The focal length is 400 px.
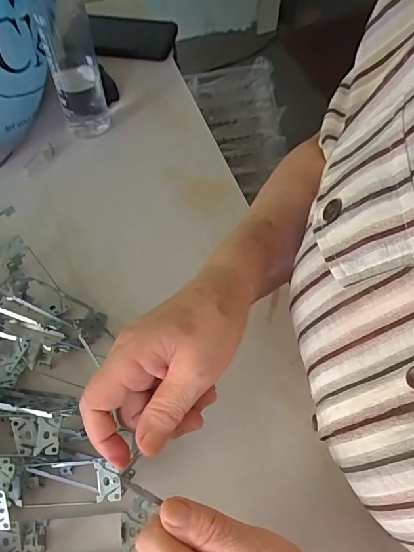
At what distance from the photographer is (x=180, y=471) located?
0.323 metres

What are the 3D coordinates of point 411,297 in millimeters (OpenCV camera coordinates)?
(106, 16, 224)

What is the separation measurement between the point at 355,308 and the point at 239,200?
0.962ft

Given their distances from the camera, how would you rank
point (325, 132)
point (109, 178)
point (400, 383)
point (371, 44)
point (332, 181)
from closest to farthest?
point (400, 383)
point (332, 181)
point (371, 44)
point (325, 132)
point (109, 178)

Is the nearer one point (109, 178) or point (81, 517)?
point (81, 517)

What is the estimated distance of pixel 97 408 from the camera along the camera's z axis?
0.772 ft

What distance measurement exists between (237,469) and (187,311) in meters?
0.173

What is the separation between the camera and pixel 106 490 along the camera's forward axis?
290 millimetres

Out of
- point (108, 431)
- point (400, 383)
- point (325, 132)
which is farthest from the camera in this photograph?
point (325, 132)

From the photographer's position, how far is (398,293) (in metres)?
0.228

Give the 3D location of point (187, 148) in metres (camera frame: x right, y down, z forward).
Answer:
(-0.030, -0.149, 0.575)

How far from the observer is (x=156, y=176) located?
1.808 feet

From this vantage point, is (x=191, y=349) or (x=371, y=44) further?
(x=371, y=44)

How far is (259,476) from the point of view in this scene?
0.326m

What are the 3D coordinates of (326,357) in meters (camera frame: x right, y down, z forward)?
(0.073, 0.054, 0.249)

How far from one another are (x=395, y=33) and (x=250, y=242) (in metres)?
0.147

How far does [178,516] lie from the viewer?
0.658 feet

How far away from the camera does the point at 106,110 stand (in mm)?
617

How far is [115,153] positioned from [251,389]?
0.372 m

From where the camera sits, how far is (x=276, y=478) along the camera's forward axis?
327 millimetres

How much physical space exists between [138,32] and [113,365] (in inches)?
24.54

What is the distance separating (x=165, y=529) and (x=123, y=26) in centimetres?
73.9

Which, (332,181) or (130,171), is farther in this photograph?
(130,171)
